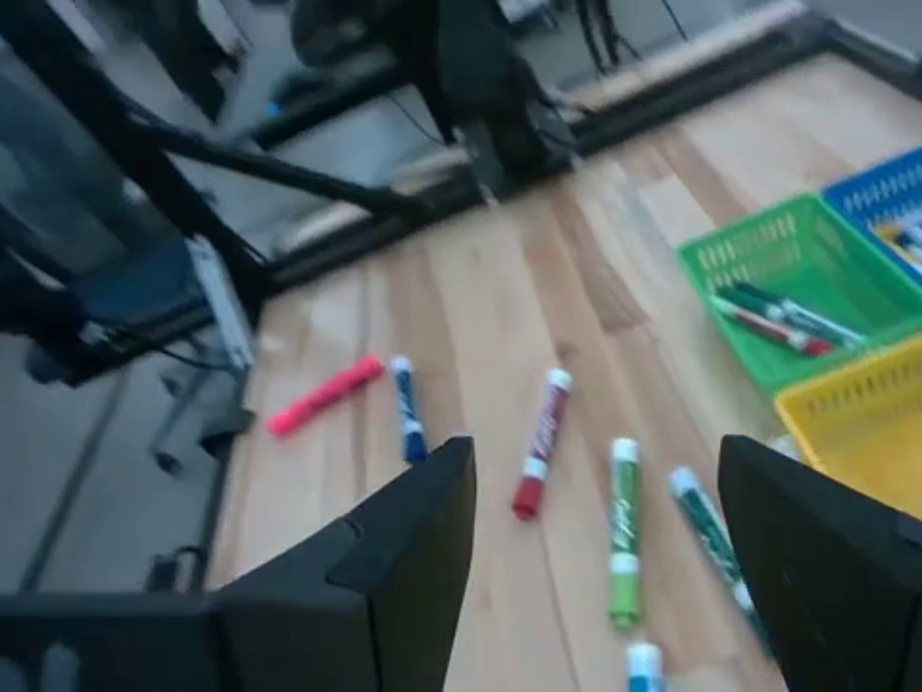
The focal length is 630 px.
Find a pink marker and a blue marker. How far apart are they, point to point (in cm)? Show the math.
Pink marker: at (350, 377), depth ≈ 57.7 cm
Blue marker: at (402, 366), depth ≈ 55.6 cm
Difference across the image ≈ 5.4 cm
Depth difference = 57.7 - 55.6 = 2.1 cm
Distance = √(difference across the image² + depth difference²) = √(5.4² + 2.1²) = 5.8 cm
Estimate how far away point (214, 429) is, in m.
0.60
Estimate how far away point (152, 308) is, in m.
0.80
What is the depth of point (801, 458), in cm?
34.3
